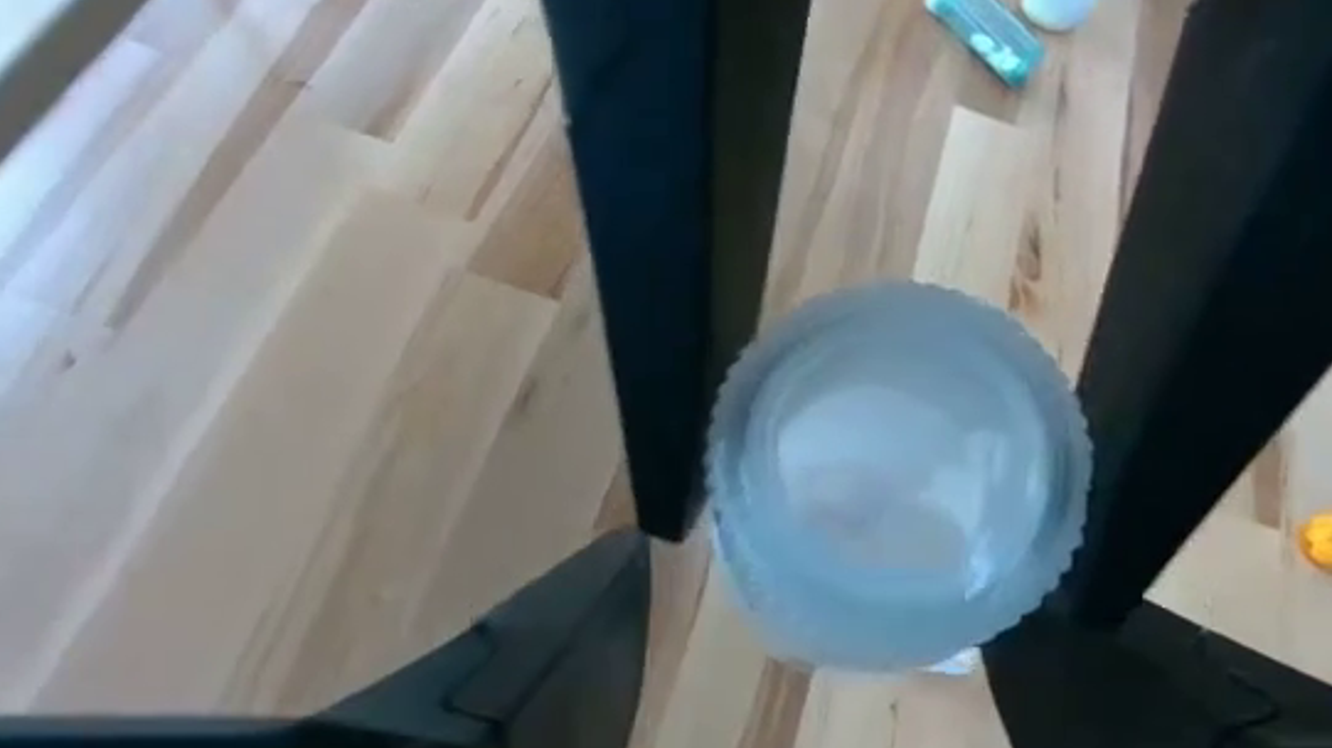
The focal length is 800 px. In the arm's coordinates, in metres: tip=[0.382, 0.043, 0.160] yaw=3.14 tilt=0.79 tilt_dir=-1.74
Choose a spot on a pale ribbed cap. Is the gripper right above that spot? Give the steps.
Pale ribbed cap: at (897, 471)
Going straight down, the gripper lands at: (827, 566)
Offset right in the picture ≈ -0.003 m
Offset up in the picture ≈ -0.001 m
Picture right, in the arm's axes = (cos(yaw), sin(yaw)) = (cos(3.14), sin(3.14)) = (-1.000, 0.002)
Picture up, in the arm's axes = (-sin(yaw), cos(yaw)) = (-0.002, -1.000)
Move = offset right × picture right + offset up × picture up = -0.003 × (-1.000, 0.002) + (-0.001) × (-0.002, -1.000) = (0.003, 0.001) m
Goal = tip + move = (0.382, 0.043) + (0.003, 0.001) = (0.385, 0.044) m
Length of the move = √(0.003² + 0.001²) = 0.003 m
Lined up (within 0.02 m)? 0.003 < 0.02, so yes
